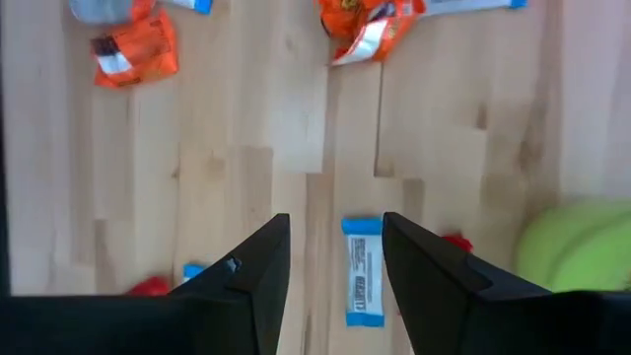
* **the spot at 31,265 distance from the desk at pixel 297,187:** 29.4 centimetres
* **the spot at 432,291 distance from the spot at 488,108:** 22.7 centimetres
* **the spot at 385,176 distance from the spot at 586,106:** 16.2 centimetres
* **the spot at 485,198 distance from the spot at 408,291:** 21.0 centimetres
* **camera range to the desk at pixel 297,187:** 28.2 centimetres
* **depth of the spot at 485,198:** 26.1 centimetres
